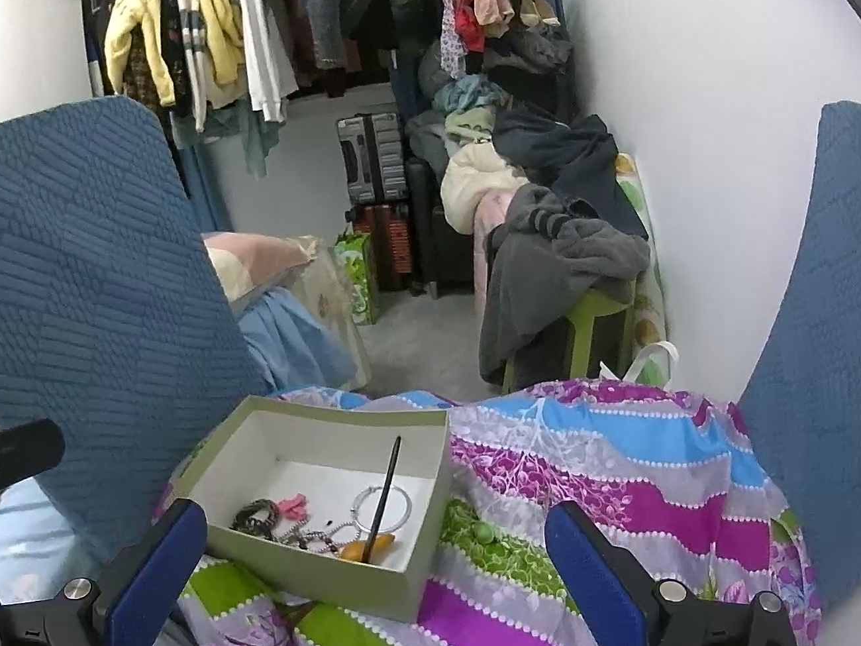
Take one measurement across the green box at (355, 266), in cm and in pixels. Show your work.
Physical span ≈ 38.0 cm
Opposite edges: (351, 231), (363, 324)
Span in pixels = √((363 - 351)² + (324 - 231)²) = 94 px
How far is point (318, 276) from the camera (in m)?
0.896
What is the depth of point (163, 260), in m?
0.416
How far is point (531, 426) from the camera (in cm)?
48.5
